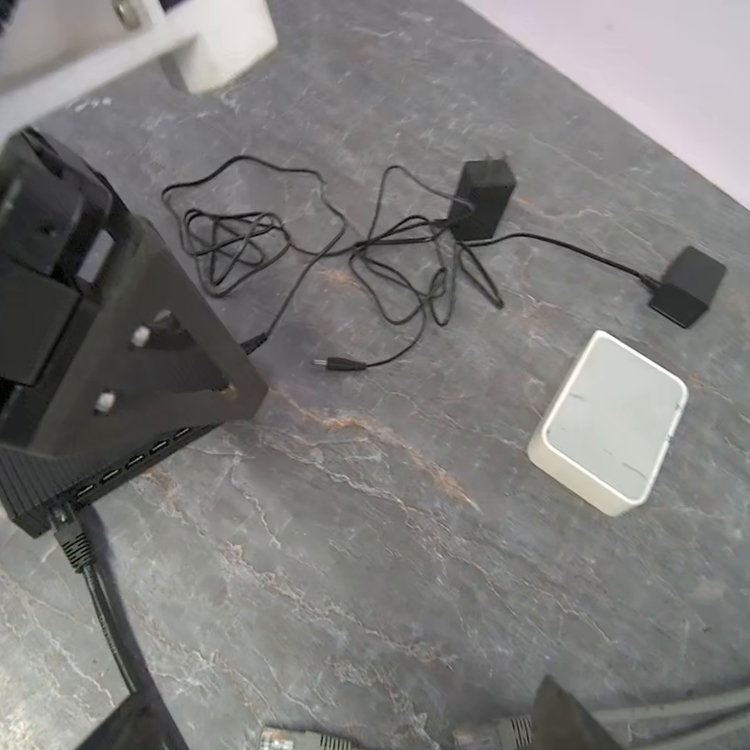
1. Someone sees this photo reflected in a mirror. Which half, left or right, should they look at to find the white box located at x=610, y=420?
left
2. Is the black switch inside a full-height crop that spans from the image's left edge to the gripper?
yes
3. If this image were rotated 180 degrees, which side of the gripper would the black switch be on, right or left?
right
